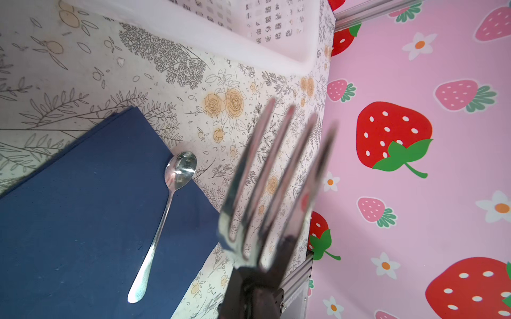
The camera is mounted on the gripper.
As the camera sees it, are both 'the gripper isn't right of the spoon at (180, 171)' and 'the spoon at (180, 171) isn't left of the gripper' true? no
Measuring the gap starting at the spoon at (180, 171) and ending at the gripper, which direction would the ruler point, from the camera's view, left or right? right
